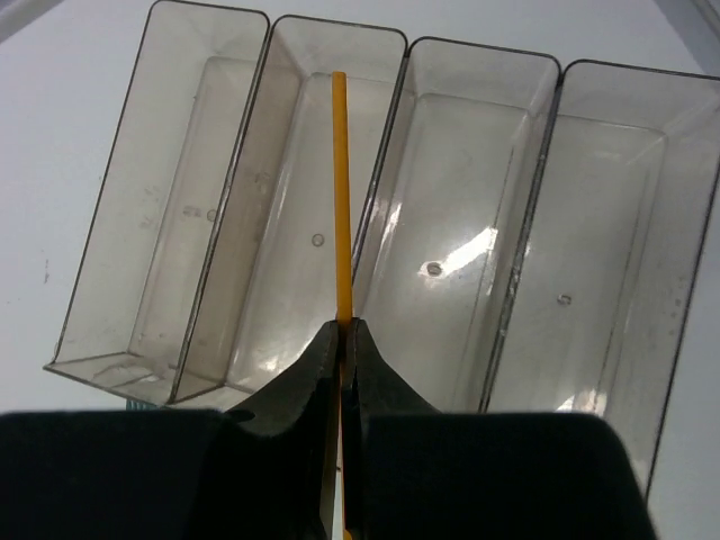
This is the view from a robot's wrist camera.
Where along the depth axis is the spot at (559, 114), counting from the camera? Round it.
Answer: That's 11 inches.
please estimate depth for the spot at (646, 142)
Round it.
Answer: 10 inches from the camera.
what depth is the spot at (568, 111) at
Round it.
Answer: Roughly 11 inches.
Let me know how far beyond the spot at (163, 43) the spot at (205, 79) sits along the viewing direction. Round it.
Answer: Estimated 2 inches.
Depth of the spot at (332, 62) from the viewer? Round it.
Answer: Roughly 11 inches.
